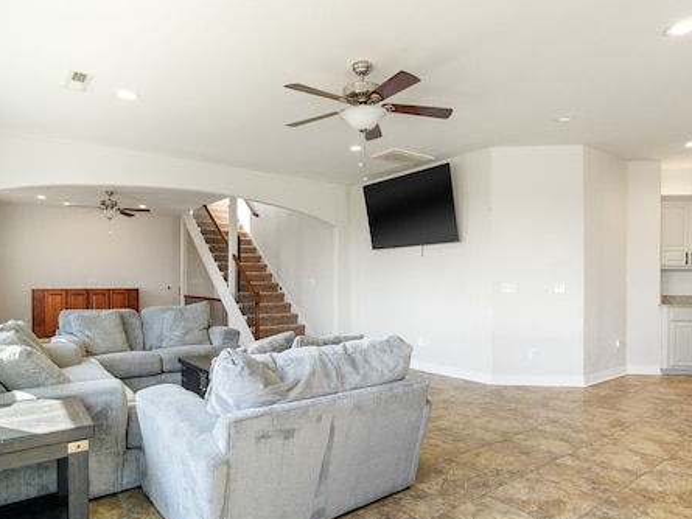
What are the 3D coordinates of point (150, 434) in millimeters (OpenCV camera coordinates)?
(-1017, 916, 2422)

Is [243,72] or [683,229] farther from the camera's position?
[683,229]

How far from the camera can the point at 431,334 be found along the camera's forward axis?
6.07 metres

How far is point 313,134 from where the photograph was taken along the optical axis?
482 centimetres

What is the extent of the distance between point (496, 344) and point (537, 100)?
2.76 metres

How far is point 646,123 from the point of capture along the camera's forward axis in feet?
14.3

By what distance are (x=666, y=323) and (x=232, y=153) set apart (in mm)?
5855

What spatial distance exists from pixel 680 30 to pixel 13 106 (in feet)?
16.8

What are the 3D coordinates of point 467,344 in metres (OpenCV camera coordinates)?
(1.51, 1.06, 5.58)

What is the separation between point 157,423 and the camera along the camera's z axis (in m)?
2.30

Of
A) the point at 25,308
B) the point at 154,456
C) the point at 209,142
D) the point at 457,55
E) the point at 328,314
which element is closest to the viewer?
the point at 154,456

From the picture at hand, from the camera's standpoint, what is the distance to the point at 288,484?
82.6 inches

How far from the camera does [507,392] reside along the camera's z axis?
4.89 m

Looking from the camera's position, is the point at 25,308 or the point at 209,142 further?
the point at 25,308

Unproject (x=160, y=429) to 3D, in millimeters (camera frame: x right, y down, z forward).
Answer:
(-899, 835, 2266)

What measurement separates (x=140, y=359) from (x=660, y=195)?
660 centimetres

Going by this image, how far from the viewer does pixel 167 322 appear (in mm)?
5519

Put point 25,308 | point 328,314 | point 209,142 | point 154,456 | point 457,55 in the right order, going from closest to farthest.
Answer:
point 154,456, point 457,55, point 209,142, point 328,314, point 25,308

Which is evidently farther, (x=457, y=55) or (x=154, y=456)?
(x=457, y=55)

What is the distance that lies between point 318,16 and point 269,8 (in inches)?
10.4

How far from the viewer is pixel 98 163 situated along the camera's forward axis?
5286 millimetres

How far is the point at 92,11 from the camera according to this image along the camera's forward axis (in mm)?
2692

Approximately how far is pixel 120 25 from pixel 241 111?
141 cm
